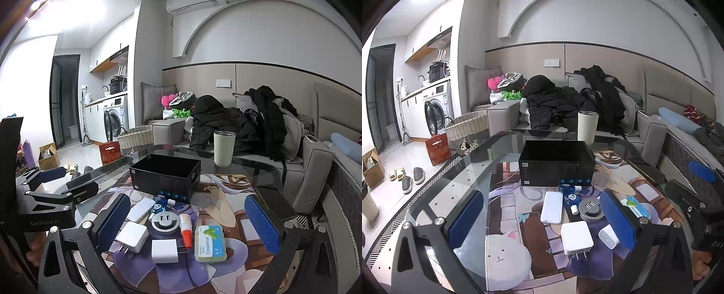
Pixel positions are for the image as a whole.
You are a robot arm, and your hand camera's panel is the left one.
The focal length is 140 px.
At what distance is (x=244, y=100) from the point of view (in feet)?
3.60

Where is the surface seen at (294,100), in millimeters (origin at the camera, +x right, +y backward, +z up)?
(1134, -1054, 595)

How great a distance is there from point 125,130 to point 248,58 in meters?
1.65

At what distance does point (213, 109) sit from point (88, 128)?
275.8 cm

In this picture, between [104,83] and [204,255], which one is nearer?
[204,255]

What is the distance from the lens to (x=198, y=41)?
136.6 centimetres

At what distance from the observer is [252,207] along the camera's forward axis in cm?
9.3

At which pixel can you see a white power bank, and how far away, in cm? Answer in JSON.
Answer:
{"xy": [140, 209], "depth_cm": 30.9}

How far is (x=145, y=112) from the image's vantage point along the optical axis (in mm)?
1581

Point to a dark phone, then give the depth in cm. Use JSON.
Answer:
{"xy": [277, 204], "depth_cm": 30.1}

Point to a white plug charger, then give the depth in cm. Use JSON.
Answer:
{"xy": [132, 236], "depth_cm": 21.2}

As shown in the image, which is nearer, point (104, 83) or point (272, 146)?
point (272, 146)

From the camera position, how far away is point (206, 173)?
50.1 cm

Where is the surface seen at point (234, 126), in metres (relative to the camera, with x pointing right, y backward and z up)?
(0.369, -1.029, 0.242)

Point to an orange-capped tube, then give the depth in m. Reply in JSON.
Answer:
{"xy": [186, 229], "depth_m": 0.241}

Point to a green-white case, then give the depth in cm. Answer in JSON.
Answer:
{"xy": [210, 243], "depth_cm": 20.9}

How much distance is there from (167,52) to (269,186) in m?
2.12

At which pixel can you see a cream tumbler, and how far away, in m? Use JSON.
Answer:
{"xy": [223, 148], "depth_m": 0.510}

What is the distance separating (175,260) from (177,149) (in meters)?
0.64

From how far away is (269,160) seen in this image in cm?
80.3

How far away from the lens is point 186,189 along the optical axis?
32.5 centimetres

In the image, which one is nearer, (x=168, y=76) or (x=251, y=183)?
(x=251, y=183)

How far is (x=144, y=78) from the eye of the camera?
59.15 inches
